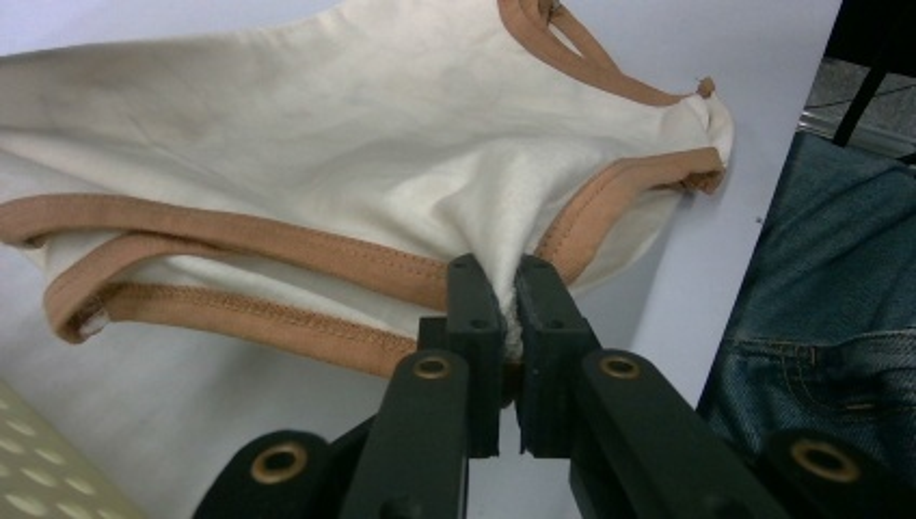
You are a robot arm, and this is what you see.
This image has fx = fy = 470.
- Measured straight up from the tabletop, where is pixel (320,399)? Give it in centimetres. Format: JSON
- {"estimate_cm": 0.0}
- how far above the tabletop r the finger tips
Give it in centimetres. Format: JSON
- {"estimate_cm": 6.5}
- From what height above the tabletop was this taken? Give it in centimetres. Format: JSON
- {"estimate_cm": 16.6}
